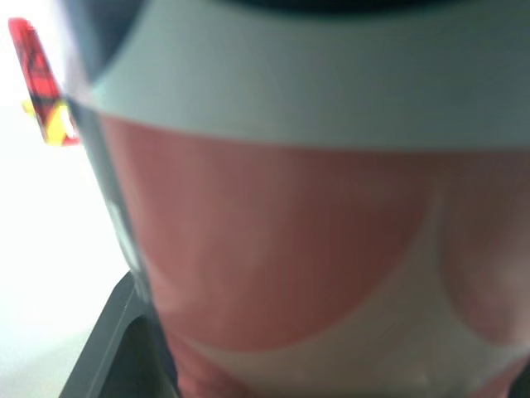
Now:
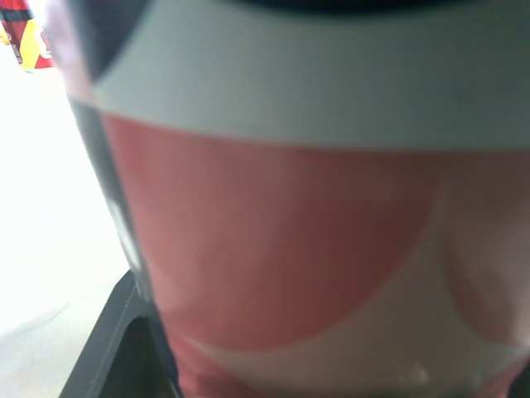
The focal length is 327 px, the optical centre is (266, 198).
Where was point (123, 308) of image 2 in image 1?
on the gripper
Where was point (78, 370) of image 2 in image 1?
on the gripper
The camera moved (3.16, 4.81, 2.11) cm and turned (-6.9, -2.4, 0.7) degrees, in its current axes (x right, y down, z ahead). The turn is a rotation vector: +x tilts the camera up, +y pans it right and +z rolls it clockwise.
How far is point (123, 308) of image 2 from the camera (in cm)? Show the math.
In image 1: it moves with the camera, so can't triangulate
Depth ≈ 6.8 cm
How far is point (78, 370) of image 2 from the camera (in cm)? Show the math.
In image 1: it moves with the camera, so can't triangulate
Depth ≈ 5.7 cm
